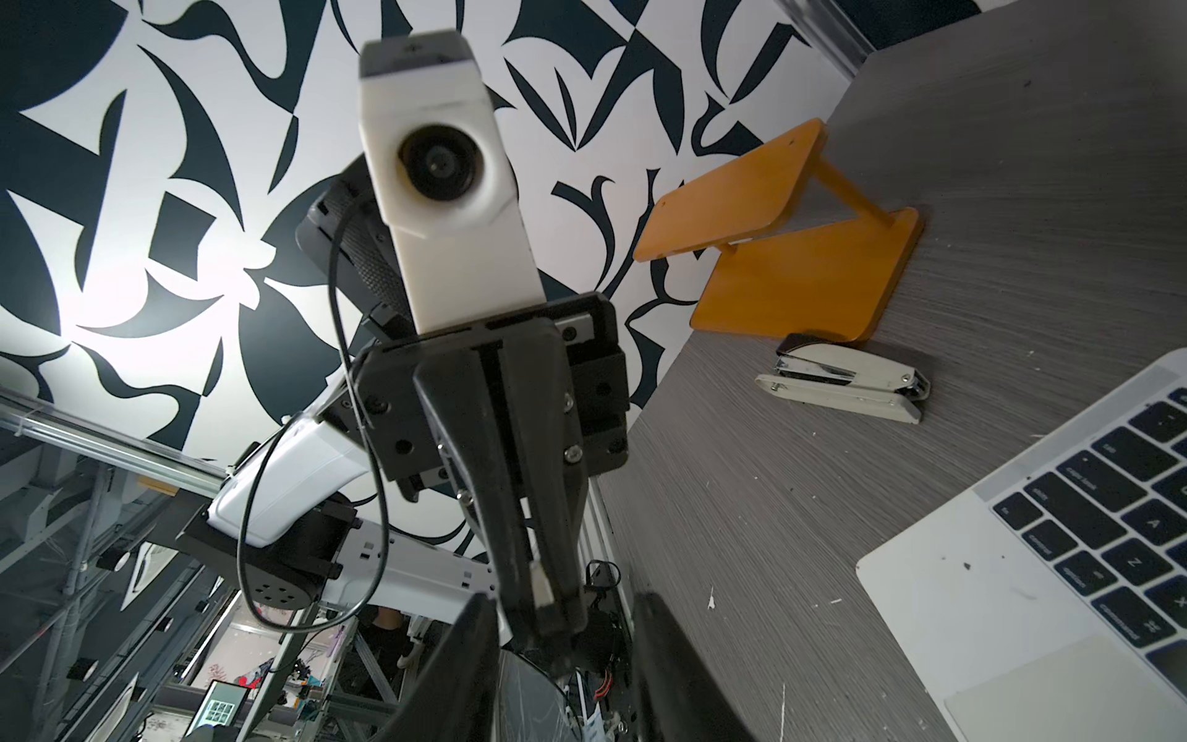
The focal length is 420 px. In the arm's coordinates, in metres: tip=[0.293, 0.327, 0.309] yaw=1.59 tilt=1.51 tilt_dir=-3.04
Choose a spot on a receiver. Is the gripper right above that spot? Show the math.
Receiver: at (543, 584)
Going straight down, the gripper lands at: (574, 611)
Offset right in the picture ≈ 0.000 m
Offset up in the picture ≈ 0.003 m
Picture right, in the arm's axes = (cos(yaw), sin(yaw)) = (cos(1.59), sin(1.59)) = (-0.019, 1.000)
Picture up, in the arm's axes = (-sin(yaw), cos(yaw)) = (-1.000, -0.019)
Move = offset right × picture right + offset up × picture up = 0.000 × (-0.019, 1.000) + 0.003 × (-1.000, -0.019) = (-0.003, 0.000) m
Goal = tip + move = (0.293, 0.327) + (-0.003, 0.000) = (0.290, 0.327) m
Length of the move = √((-0.003)² + 0.000²) = 0.003 m
Lined up (within 0.02 m)? 0.003 < 0.02, so yes
